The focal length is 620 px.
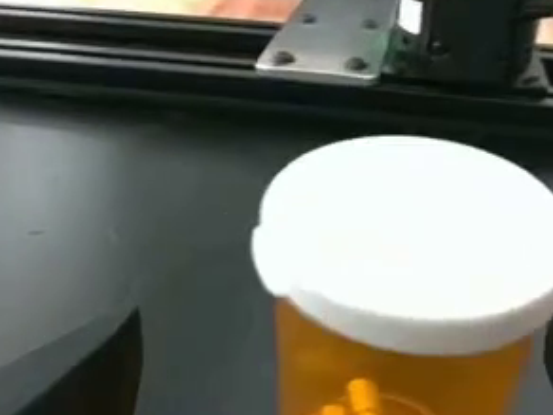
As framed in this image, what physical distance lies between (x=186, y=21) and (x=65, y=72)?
2.81 inches

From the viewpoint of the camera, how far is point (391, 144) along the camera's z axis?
0.340 ft

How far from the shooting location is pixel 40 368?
8.0 centimetres

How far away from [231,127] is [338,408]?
0.578ft

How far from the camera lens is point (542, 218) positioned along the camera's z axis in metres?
0.09

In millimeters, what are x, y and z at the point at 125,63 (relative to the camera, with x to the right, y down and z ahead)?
(-64, -61, 265)

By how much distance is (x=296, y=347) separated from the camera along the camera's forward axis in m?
0.09

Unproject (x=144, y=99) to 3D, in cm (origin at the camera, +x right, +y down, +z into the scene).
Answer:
(-5.7, -4.7, 26.8)

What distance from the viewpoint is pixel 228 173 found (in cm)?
22.4

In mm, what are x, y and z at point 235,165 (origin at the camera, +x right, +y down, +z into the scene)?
(-15, -15, 227)

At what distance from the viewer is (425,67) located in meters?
0.24

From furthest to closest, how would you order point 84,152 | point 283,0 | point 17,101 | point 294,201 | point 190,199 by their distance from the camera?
point 283,0 > point 17,101 > point 84,152 > point 190,199 > point 294,201

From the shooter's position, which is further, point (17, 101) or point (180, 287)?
point (17, 101)

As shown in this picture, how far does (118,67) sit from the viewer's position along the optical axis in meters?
0.26

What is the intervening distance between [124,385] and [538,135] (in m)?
0.20

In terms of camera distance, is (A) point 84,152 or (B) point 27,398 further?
(A) point 84,152

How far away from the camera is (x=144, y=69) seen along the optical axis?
26.2 centimetres

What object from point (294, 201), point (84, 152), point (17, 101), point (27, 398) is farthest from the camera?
point (17, 101)

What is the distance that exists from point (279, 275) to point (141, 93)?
0.667 ft

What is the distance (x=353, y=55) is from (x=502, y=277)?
0.647ft

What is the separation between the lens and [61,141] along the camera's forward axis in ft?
0.80

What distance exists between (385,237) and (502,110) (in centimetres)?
17.3

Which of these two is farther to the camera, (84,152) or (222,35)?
(222,35)
